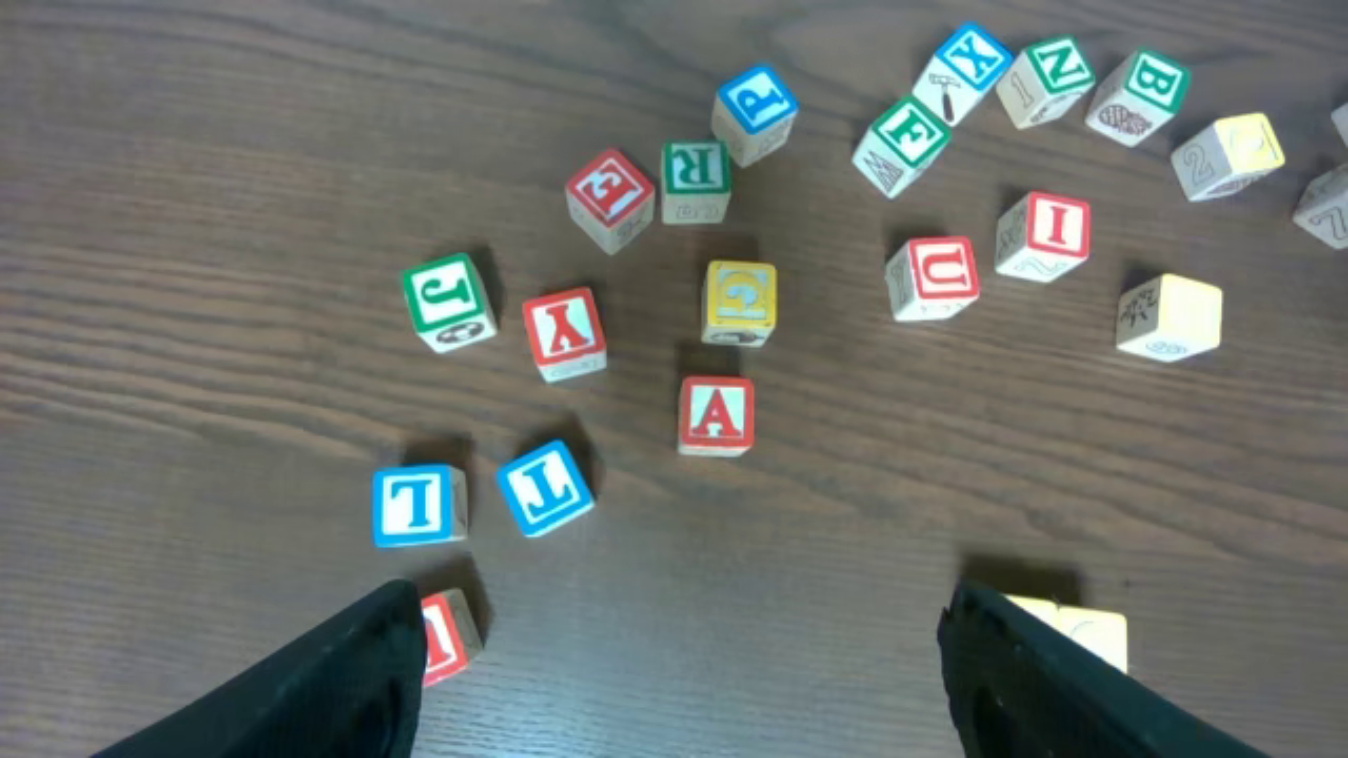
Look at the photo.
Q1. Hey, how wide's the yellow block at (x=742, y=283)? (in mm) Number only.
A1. 31

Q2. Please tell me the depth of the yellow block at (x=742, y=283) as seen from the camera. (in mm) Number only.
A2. 302

